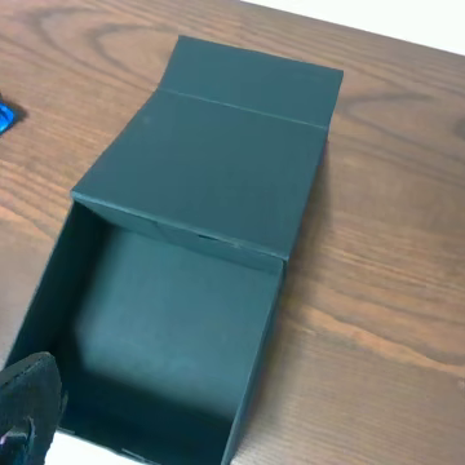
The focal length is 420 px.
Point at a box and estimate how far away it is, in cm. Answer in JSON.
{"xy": [153, 309], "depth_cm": 41.9}
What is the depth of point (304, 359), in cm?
40.0
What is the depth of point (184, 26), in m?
0.505
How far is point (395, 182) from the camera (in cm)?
44.0
